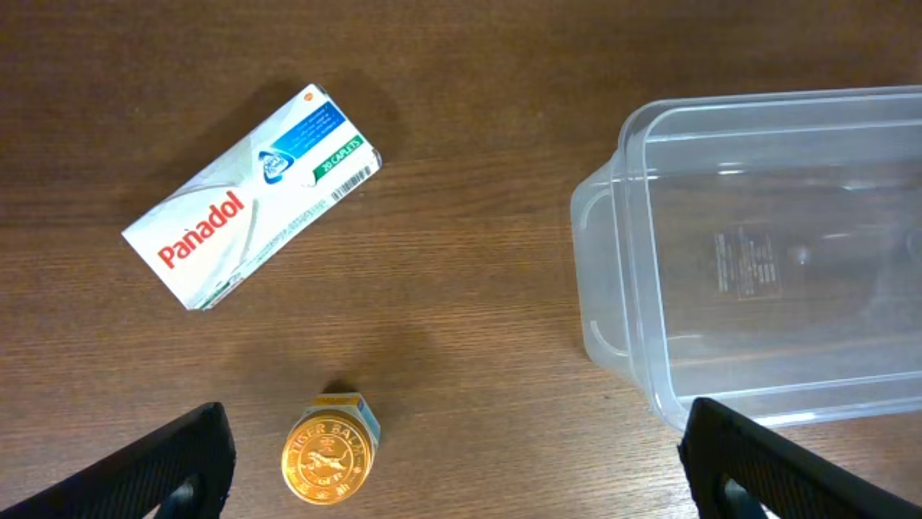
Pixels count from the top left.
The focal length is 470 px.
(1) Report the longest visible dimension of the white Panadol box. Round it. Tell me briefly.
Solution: Looks like 12 cm.
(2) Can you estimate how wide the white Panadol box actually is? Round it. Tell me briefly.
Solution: Just about 5 cm.
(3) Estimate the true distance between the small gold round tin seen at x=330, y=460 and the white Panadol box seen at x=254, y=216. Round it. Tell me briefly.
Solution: About 12 cm, straight-line.
